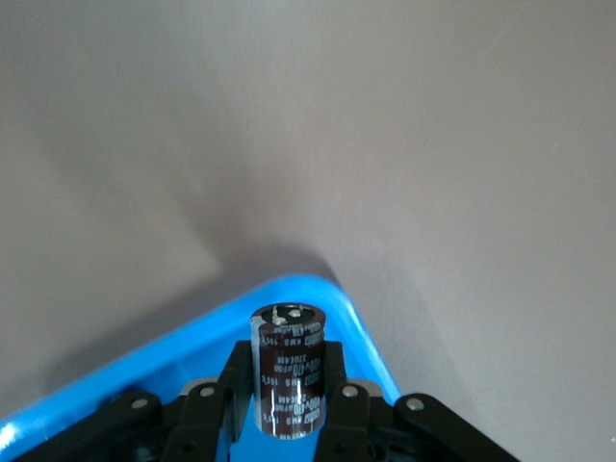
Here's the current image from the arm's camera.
does the electrolytic capacitor at (x=288, y=370) sit closer to the lens than the surface at (x=409, y=25) does
Format: JSON
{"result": true}
Please tell me the depth of the surface at (x=21, y=218) as seen from the camera. Give it in centimetres. Format: JSON
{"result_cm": 23.2}
Distance of the surface at (x=500, y=131) from camera < 40 centimetres? Format: JSON
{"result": true}
dist the electrolytic capacitor at (x=288, y=370) to the surface at (x=550, y=268)? Give it in centimetres. Format: JSON
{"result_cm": 20.9}
How long would a straight line from the surface at (x=283, y=107) to the surface at (x=500, y=131) be? Give it in centimetres. Format: JSON
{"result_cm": 13.7}
i need the depth for the surface at (x=302, y=170)
Give it in centimetres. Format: JSON
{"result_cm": 23.4}
How much distance separates the camera from the surface at (x=276, y=193)? Give it in centimetres. Format: JSON
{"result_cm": 23.6}
